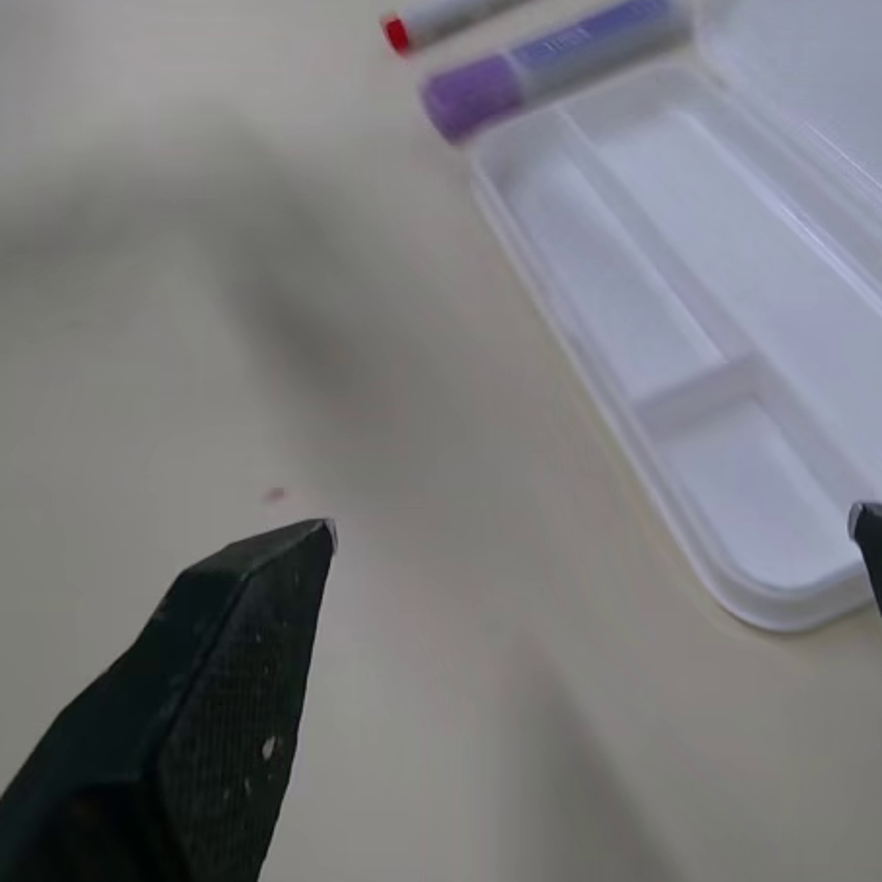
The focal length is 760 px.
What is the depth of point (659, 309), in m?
0.25
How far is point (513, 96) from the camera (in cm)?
30.5
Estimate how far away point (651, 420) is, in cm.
22.1
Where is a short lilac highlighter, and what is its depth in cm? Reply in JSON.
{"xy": [552, 63], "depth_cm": 30.5}
